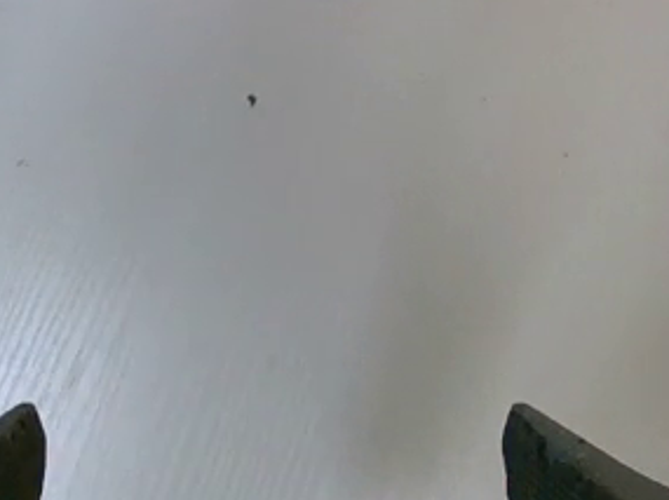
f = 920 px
What's the distance to the spot at pixel 280,97 from the camera position?
Answer:
Approx. 0.304 meters
Does the spot at pixel 12,320 sit beyond the 0.62 meters mark from the camera?
Answer:
No
Find the distance between the spot at pixel 388,207 and the camera.
Answer:
Approx. 0.301 meters
how far away is the spot at pixel 550,19 from the camera in this shot
Answer:
Approx. 0.309 meters
Work out how far the spot at pixel 355,118 is from the camera's viewpoint.
Answer:
Approx. 0.303 meters
In this picture, how far from the camera is the spot at pixel 78,355?
Answer:
Approx. 0.293 meters
